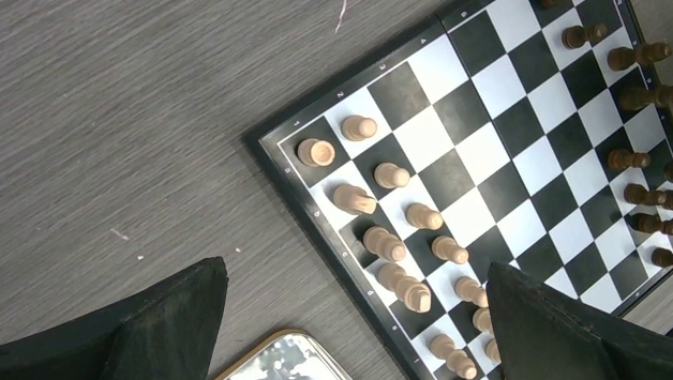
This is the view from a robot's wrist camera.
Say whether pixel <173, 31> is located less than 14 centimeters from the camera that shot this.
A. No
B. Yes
A
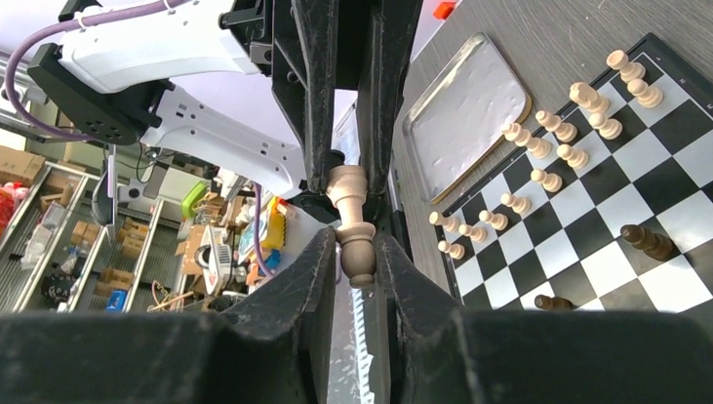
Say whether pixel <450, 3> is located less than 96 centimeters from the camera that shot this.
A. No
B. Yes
B
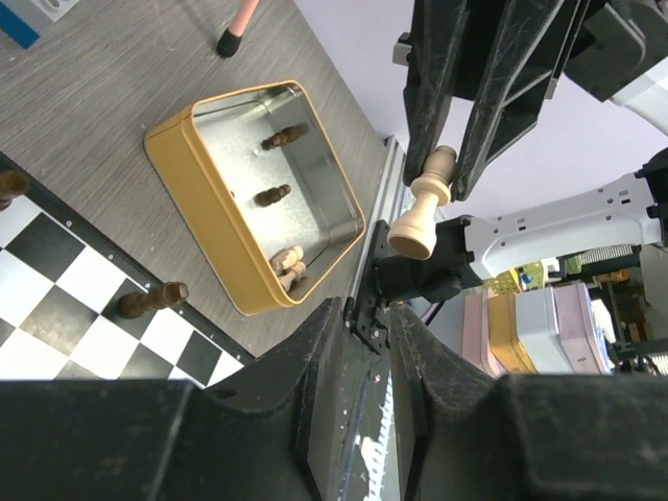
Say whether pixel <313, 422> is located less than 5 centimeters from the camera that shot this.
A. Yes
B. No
B
